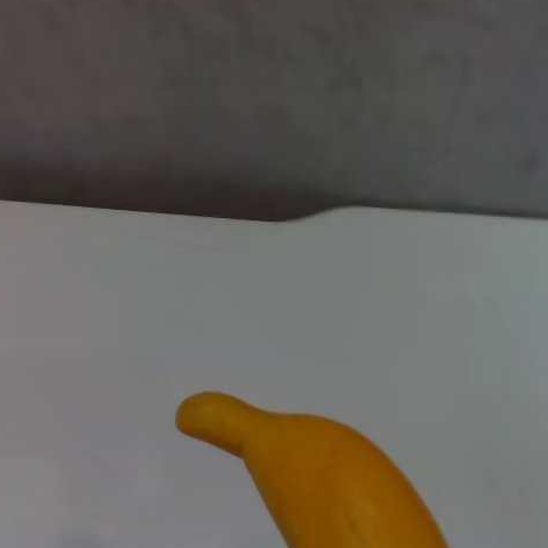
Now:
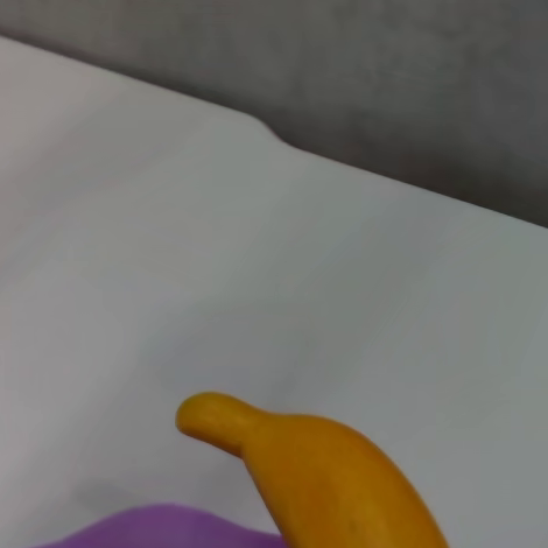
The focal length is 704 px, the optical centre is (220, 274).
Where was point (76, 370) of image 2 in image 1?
out of view
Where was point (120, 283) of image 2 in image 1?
out of view
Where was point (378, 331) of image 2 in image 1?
out of view
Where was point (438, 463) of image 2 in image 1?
[1, 465]
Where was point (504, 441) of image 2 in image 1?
[65, 421]
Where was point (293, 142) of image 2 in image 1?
out of view
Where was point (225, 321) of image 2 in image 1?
out of view
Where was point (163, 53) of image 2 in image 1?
out of view
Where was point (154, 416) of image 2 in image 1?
out of view
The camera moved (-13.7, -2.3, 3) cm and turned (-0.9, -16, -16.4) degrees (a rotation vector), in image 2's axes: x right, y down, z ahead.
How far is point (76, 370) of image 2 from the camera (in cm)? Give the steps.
In image 1: out of view, so can't triangulate
Depth by eye: about 39.0 cm
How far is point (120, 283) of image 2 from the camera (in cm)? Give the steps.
In image 1: out of view, so can't triangulate
Depth by eye: about 44.2 cm
